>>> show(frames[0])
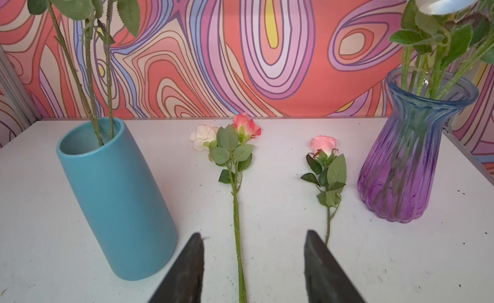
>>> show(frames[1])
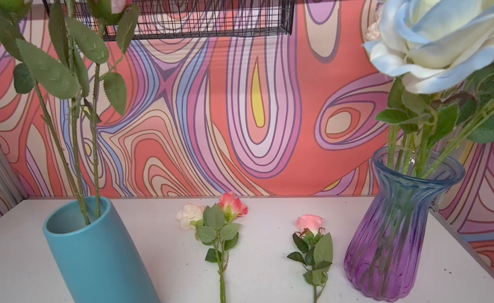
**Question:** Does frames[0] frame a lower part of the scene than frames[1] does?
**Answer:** yes

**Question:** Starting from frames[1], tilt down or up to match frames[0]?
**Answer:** down

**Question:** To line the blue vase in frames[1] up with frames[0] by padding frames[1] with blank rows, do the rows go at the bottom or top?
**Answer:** bottom

